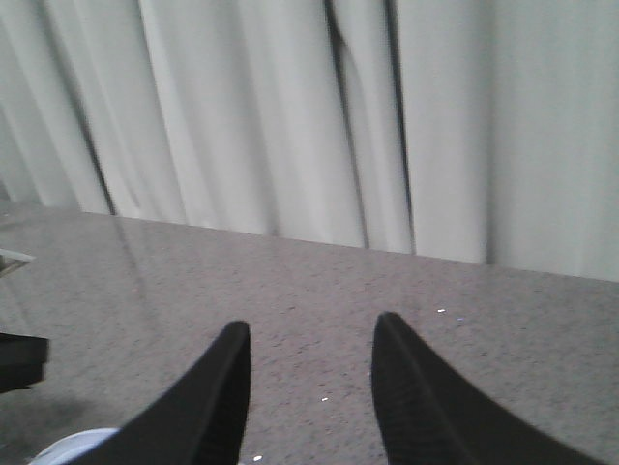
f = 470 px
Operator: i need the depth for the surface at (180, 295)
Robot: Somewhere near 66.2 centimeters.
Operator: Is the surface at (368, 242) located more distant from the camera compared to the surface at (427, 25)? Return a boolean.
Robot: true
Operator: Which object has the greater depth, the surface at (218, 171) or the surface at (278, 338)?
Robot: That would be the surface at (218, 171).
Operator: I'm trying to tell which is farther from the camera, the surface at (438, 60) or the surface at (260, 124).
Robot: Probably the surface at (260, 124).
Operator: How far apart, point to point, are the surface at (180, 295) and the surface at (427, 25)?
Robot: About 46.4 centimeters.
